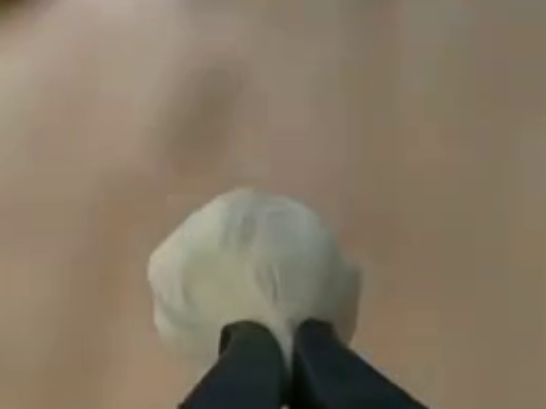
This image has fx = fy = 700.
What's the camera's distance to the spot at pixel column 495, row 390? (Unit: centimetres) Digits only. 28.6
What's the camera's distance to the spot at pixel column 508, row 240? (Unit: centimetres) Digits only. 32.0
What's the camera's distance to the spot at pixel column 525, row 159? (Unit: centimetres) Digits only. 34.1
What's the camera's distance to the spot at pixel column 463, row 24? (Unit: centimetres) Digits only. 39.7
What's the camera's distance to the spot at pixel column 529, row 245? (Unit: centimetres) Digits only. 31.6
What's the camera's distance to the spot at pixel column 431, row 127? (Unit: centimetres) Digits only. 36.5
